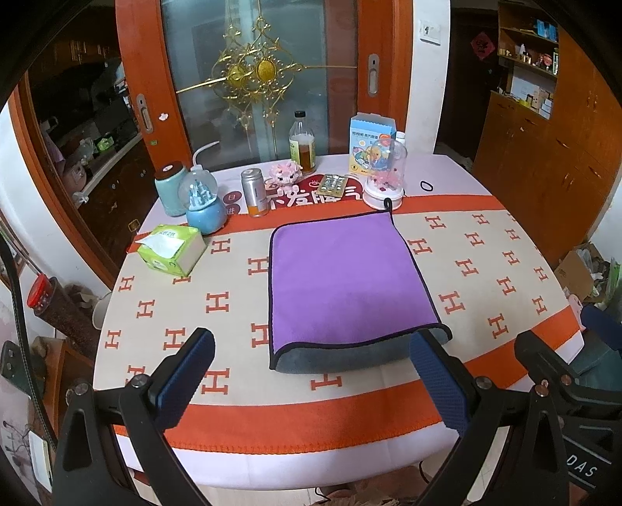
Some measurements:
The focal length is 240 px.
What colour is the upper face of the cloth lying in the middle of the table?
Purple

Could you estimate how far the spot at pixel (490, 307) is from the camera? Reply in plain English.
Maybe 14.8 inches.

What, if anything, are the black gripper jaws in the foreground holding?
The gripper jaws are open and don't appear to be holding anything.

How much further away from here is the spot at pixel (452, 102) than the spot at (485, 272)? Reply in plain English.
Depth difference is 71.0 inches.

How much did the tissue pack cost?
Can't tell from the photo.

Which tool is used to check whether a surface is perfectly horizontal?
A spirit level

